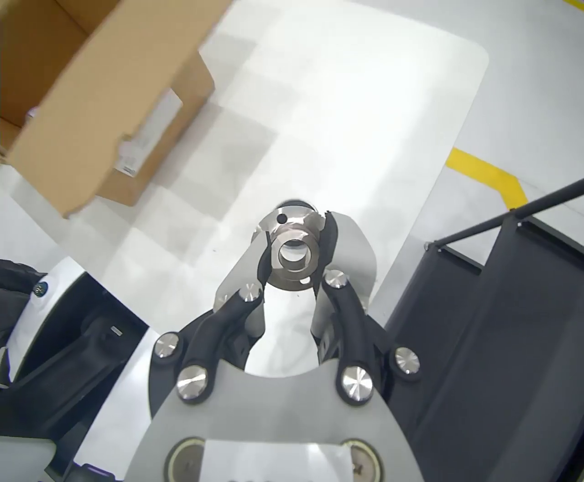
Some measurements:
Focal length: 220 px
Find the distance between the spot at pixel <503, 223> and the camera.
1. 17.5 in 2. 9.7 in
1. 17.5 in
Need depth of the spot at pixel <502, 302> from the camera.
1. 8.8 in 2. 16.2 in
2. 16.2 in
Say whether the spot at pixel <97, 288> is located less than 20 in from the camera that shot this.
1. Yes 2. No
2. No
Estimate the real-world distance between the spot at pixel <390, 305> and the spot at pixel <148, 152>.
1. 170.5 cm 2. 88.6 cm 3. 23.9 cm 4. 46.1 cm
2. 88.6 cm
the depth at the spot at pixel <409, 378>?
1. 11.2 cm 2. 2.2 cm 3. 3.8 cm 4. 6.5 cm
4. 6.5 cm
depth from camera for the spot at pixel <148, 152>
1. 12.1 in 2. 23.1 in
1. 12.1 in
